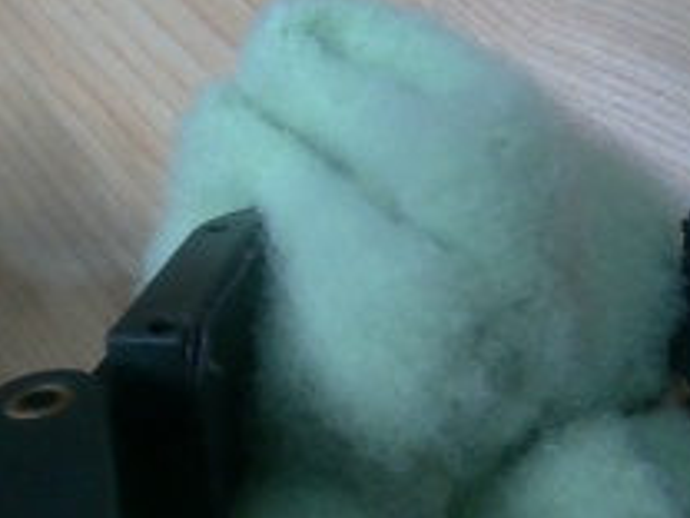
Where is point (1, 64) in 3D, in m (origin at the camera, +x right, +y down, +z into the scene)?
(-0.086, -0.049, 0.188)

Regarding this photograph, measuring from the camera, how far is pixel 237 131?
0.102m

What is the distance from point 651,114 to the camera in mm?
116

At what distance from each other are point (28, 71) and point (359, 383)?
0.145 meters

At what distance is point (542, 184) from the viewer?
8.1 cm

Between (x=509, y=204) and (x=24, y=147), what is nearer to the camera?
(x=509, y=204)

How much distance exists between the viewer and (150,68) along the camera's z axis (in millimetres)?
166

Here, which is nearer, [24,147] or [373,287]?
[373,287]

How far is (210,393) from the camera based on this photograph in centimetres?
7.4

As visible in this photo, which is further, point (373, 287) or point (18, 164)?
point (18, 164)

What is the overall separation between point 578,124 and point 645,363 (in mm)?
51

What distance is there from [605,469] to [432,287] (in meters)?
0.025

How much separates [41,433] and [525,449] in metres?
0.047

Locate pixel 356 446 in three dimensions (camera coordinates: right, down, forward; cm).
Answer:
(0.1, 2.0, 7.7)

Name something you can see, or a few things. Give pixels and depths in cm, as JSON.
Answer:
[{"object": "fuzzy green sock", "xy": [436, 333], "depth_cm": 7.5}]

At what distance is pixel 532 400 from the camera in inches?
3.06

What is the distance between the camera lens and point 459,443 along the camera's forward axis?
76 millimetres

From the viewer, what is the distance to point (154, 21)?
0.171m
